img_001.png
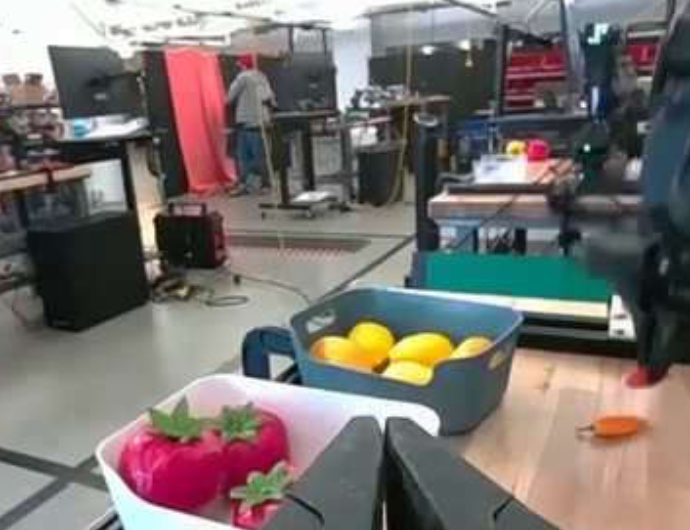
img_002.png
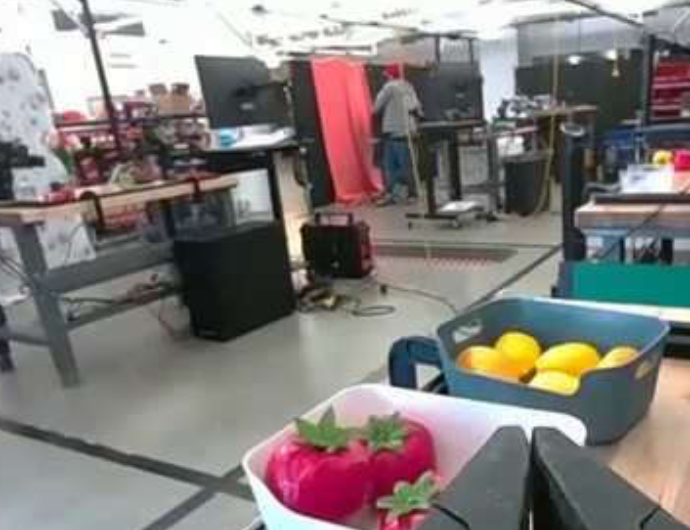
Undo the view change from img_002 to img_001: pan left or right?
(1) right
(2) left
(2) left
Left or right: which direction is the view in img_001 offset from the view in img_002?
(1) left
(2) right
(2) right
